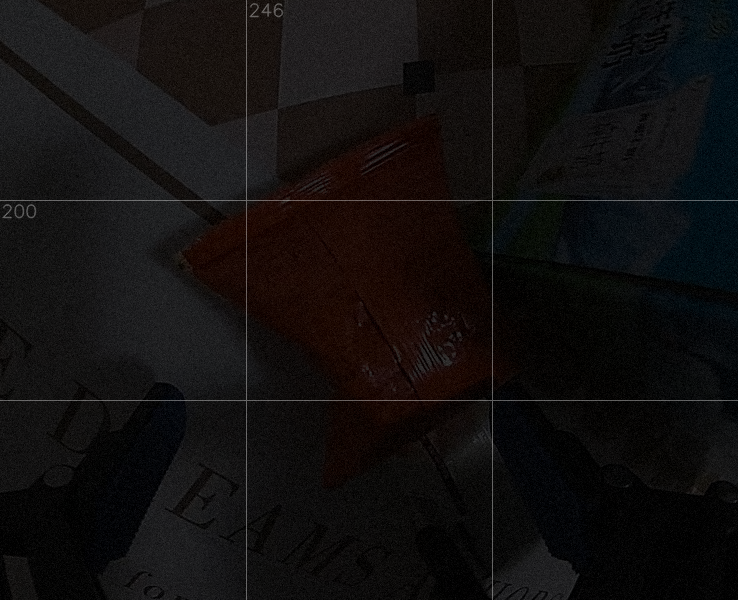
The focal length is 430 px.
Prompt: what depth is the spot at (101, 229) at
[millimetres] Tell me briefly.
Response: 114 millimeters.

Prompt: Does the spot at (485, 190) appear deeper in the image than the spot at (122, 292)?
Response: yes

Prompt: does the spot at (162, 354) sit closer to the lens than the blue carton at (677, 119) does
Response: no

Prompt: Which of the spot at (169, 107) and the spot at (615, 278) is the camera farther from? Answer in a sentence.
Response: It would be the spot at (169, 107).

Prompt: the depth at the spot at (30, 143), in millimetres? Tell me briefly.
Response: Roughly 100 millimeters from the viewpoint.

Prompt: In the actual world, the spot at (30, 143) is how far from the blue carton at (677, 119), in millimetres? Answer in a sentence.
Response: The distance is about 192 millimeters.

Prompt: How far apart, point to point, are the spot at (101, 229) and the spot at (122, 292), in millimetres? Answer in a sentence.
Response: I get 21 millimeters.

